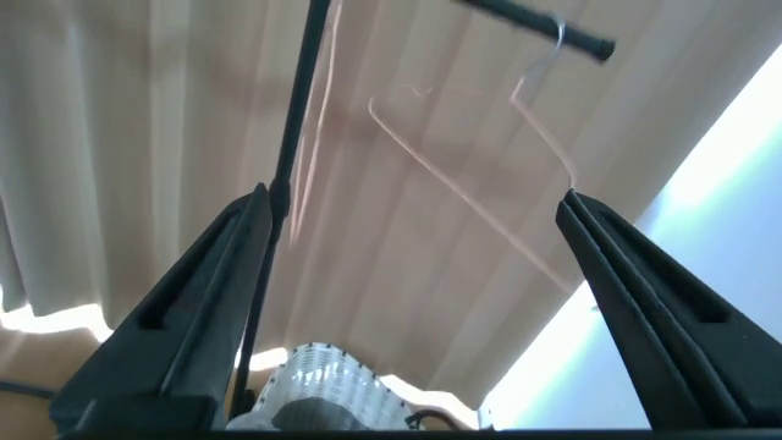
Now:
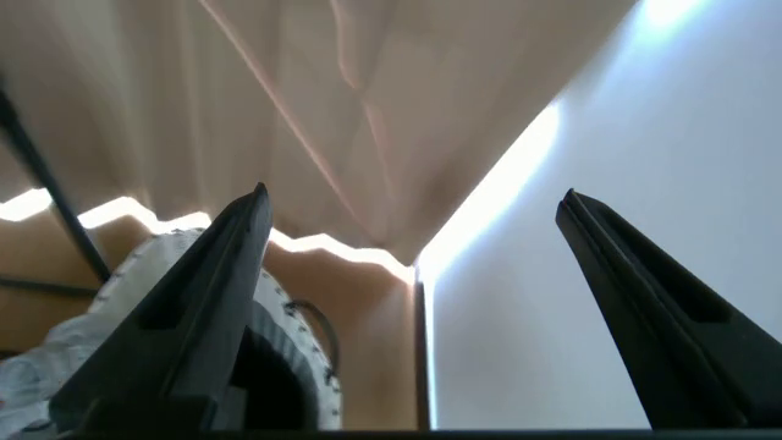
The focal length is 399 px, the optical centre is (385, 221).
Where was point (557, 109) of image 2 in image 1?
hidden
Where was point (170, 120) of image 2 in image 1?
[291, 261]
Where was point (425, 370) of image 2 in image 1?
out of view
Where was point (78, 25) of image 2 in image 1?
[258, 188]
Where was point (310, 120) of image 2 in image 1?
[402, 263]
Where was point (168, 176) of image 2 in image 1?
[268, 312]
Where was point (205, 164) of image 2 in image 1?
[304, 301]
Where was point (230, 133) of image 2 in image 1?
[334, 274]
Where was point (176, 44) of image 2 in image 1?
[319, 202]
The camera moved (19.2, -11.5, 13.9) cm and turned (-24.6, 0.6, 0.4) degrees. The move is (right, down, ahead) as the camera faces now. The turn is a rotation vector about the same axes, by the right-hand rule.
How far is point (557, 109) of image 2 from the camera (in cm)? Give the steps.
Same point in image 1: hidden, so can't triangulate
Estimated depth ~ 70.1 cm
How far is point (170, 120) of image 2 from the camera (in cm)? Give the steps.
Same point in image 1: (291, 261)
Lens distortion: small
Without the rotation = (291, 261) rotated by (24.6, -0.6, -0.4) degrees = (281, 85)
Parallax in x = 281 - 170 = 111 px
Pixels from centre = 281 - 385 = -104 px
Depth = (focal length * move right - pixels from centre * move ahead) / parallax = (399 * 19.2 - (-104) * 13.9) / 111 = (7660.8 - (-1445.6)) / 111 = 9106.4 / 111 = 82.0 cm
